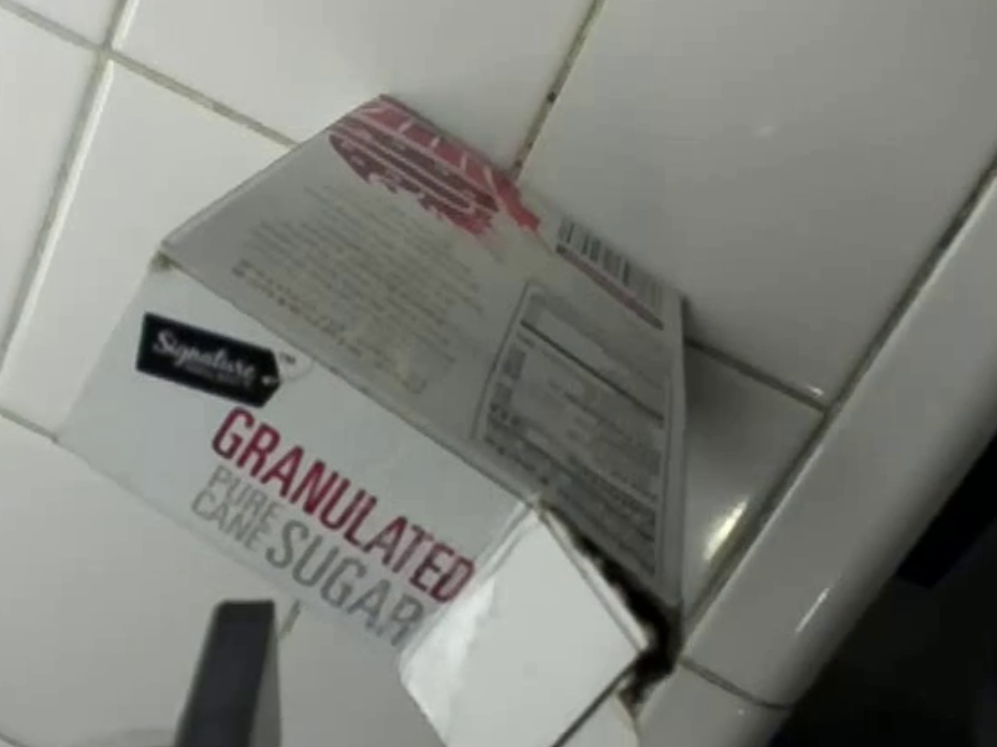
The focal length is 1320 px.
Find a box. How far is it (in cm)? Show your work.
Location: (381, 397)
Edges: (196, 218), (675, 633)
Span in pixels = √((675 − 196)² + (633 − 218)²) = 634 px
True span ≈ 9.5 cm
Distance = focal length × true span / span in pixels = 1320 × 9.5 / 634 = 19.8 cm
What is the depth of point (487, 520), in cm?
19.5
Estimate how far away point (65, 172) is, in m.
0.36
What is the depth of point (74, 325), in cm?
37.7
